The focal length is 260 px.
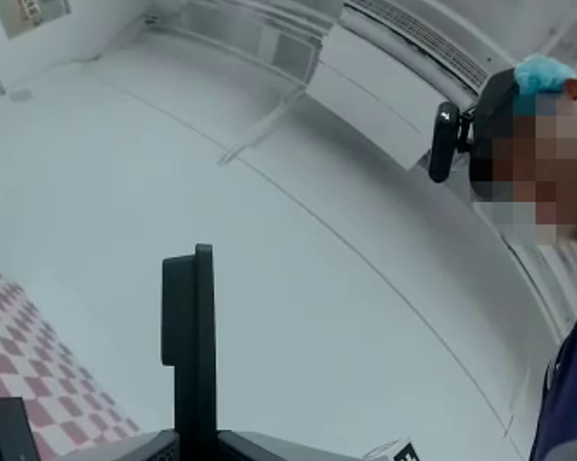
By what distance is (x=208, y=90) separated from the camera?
1.88m

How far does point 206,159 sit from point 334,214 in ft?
2.59

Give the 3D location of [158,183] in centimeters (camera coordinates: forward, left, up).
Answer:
(128.8, 66.5, 27.6)

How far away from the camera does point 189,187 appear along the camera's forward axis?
52.72 inches

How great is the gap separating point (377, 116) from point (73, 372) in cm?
207.4

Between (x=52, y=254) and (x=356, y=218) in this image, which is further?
(x=356, y=218)

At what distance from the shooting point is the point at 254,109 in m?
1.90

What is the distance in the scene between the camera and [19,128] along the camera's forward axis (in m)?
1.20

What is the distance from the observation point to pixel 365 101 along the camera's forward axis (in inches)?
67.01

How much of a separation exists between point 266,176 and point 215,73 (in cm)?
119.2

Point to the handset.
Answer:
(189, 342)

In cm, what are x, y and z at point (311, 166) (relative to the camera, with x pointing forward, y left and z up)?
(174.5, -15.2, 40.1)

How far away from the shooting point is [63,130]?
129.5 cm

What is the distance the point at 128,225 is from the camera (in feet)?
3.62

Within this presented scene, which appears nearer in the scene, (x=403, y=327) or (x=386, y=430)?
(x=386, y=430)

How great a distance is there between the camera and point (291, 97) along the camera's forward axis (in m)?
1.93

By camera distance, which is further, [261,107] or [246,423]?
[261,107]

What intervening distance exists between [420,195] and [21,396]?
7.809 feet
